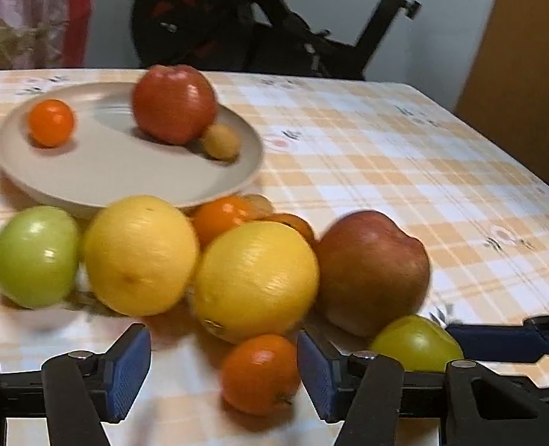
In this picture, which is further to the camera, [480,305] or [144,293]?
[480,305]

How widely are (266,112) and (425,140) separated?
7.53 inches

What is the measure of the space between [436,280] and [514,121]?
0.704m

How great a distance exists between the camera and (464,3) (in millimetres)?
1237

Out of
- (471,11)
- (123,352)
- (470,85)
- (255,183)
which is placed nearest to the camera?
(123,352)

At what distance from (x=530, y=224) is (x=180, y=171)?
0.340 metres

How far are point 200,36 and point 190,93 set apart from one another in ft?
3.720

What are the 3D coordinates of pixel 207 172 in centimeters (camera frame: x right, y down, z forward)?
(-4.8, -3.7, 32.8)

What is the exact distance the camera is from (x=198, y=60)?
140.5cm

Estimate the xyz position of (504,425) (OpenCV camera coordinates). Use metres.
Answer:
(0.041, 0.034, 0.066)

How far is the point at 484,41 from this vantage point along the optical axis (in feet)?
2.600

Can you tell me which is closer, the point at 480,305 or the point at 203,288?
the point at 203,288

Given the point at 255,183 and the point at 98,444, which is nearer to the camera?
the point at 98,444

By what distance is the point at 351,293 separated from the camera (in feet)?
0.699

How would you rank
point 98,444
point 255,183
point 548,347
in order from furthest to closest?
point 255,183 → point 548,347 → point 98,444

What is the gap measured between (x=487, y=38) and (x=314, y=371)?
887 mm

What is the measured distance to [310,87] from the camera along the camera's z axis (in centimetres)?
55.9

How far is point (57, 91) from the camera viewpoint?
0.338 m

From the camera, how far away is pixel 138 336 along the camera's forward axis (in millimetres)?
126

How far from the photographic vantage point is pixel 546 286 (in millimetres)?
323

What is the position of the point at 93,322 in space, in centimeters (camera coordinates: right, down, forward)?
(-8.7, 4.8, 20.4)

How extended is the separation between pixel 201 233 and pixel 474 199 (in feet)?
0.963

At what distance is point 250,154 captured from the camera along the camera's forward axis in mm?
336
